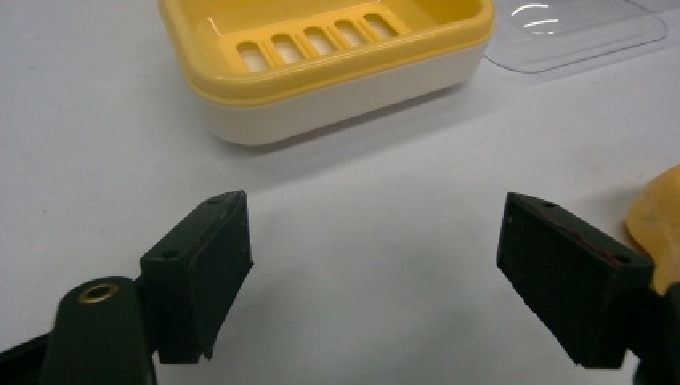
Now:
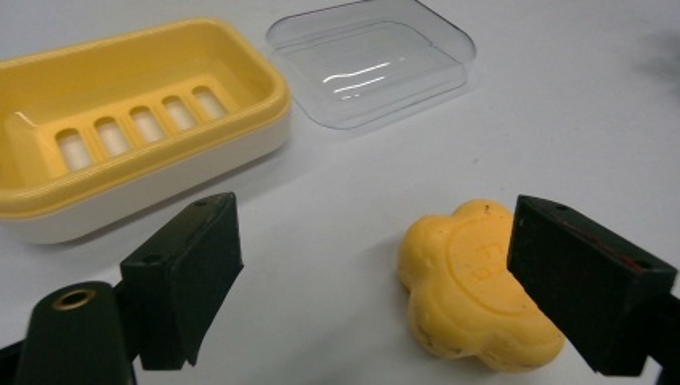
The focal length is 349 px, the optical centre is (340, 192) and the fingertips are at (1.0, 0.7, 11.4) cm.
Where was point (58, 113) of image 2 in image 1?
[240, 24]
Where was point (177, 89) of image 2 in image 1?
[349, 13]
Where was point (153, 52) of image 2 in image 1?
out of view
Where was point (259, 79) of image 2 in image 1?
[455, 0]
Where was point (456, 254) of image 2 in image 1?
out of view
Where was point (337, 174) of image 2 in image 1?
[527, 117]
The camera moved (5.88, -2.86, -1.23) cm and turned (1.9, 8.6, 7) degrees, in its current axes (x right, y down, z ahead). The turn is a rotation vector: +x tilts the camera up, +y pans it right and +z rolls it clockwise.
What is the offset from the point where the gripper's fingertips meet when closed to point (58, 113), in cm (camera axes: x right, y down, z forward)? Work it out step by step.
In image 1: (240, 24)
Lens distortion: small
Without the rotation = (240, 24) rotated by (-1.9, -8.6, -7) degrees = (162, 46)
Parallax in x = 162 − 58 = 104 px
Pixels from centre = 162 − 340 = -178 px
Depth = (focal length × move right − pixels from centre × move ahead) / parallax = (349 × 5.88 − (-178) × (-1.23)) / 104 = (2052.12 − 218.94) / 104 = 1833.18 / 104 = 17.6 cm
Right of the camera ≈ -14.4 cm
Down from the camera ≈ -4.1 cm
Offset = (right, down, depth) − fingertips = (-14.4, -4.1, 17.6) − (1.0, 0.7, 11.4) = (-15.4, -4.8, 6.2) cm
Would closing now pinch that exact spot? no
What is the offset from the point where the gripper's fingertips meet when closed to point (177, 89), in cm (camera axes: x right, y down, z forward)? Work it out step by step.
In image 1: (349, 13)
Lens distortion: small
Without the rotation = (349, 13) rotated by (-1.9, -8.6, -7) degrees = (276, 29)
Parallax in x = 276 − 177 = 99 px
Pixels from centre = 276 − 340 = -64 px
Depth = (focal length × move right − pixels from centre × move ahead) / parallax = (349 × 5.88 − (-64) × (-1.23)) / 99 = (2052.12 − 78.72) / 99 = 1973.4 / 99 = 19.9 cm
Right of the camera ≈ -9.4 cm
Down from the camera ≈ -6.0 cm
Offset = (right, down, depth) − fingertips = (-9.4, -6.0, 19.9) − (1.0, 0.7, 11.4) = (-10.4, -6.7, 8.5) cm
Would closing now pinch that exact spot? no
